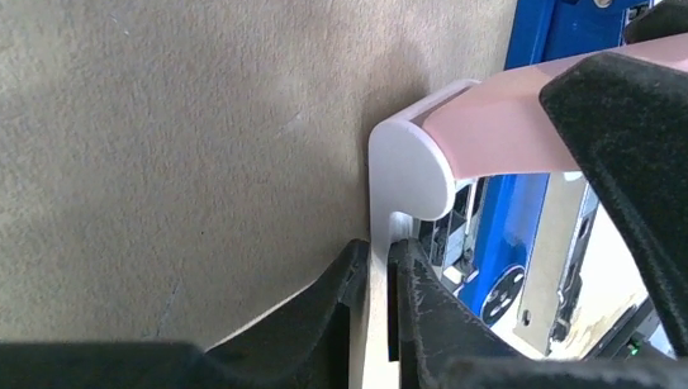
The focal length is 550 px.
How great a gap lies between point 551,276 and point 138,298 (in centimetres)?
13.6

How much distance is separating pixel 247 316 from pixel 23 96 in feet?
0.243

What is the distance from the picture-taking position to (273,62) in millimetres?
108

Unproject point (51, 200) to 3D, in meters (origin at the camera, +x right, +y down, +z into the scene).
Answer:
(-0.047, 0.001, 0.095)

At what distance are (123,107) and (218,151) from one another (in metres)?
0.021

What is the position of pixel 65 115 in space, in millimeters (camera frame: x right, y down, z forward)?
(-43, -12, 89)

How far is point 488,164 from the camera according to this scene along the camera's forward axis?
0.358 ft

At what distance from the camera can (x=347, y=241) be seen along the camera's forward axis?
0.151m

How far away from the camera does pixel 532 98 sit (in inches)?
3.69

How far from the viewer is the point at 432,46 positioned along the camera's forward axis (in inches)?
5.29

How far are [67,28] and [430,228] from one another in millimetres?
95

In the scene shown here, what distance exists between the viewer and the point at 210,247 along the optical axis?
12.1 cm

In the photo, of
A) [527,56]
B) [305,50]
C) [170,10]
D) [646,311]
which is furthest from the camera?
[646,311]

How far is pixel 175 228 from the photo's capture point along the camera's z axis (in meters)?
0.113

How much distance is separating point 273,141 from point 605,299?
1.149 feet

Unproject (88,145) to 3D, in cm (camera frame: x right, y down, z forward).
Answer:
(-4.1, -0.8, 9.4)

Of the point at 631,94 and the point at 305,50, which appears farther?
the point at 305,50

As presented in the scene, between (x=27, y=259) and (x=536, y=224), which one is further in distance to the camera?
(x=536, y=224)

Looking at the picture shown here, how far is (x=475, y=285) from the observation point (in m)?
0.194

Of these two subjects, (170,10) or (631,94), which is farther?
(170,10)

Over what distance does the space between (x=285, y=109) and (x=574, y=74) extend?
61 millimetres

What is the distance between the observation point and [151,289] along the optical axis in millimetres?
117

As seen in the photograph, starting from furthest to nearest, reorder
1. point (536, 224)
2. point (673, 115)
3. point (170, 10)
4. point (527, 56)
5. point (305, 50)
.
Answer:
point (536, 224) → point (527, 56) → point (305, 50) → point (170, 10) → point (673, 115)
